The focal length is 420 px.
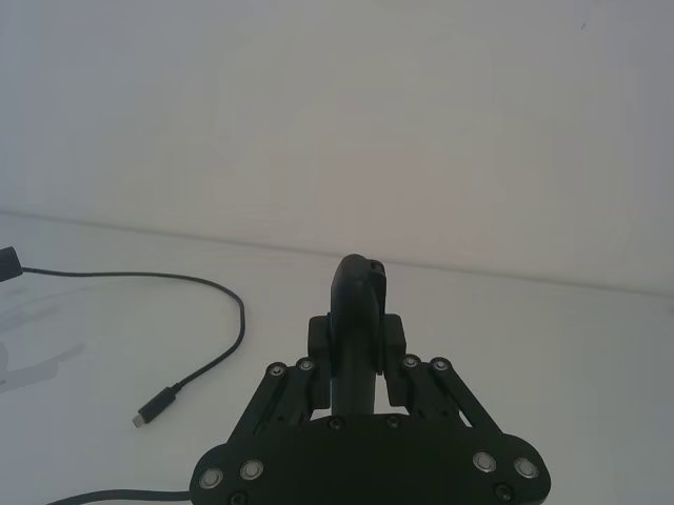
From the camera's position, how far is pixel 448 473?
9.7 centimetres

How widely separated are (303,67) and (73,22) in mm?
294

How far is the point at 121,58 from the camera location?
50.7cm

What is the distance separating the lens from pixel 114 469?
0.261 metres

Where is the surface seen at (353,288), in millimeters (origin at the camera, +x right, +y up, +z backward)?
(5, -14, -156)

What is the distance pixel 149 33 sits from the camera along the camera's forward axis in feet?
1.591

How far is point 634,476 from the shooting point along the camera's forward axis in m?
0.254

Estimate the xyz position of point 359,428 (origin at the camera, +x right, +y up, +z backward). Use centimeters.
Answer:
(0.6, -4.8, -11.2)

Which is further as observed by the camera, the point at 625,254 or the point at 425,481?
the point at 625,254

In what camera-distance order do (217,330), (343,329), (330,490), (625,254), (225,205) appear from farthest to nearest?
(225,205) > (625,254) > (217,330) > (343,329) > (330,490)

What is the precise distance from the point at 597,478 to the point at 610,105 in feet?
1.192

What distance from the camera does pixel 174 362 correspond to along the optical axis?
1.143ft

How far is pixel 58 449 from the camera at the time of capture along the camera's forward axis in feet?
0.892

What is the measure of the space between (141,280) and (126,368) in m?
0.153

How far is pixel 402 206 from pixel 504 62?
7.59 inches

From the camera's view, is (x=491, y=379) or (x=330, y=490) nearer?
(x=330, y=490)

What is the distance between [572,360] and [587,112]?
0.263 metres

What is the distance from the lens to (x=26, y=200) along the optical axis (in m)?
0.649

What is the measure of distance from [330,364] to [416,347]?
0.220 m

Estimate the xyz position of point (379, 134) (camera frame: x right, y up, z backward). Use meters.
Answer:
(0.048, 0.139, -0.485)

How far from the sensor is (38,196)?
0.641 m

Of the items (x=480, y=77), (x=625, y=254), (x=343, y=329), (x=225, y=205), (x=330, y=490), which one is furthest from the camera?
(x=225, y=205)
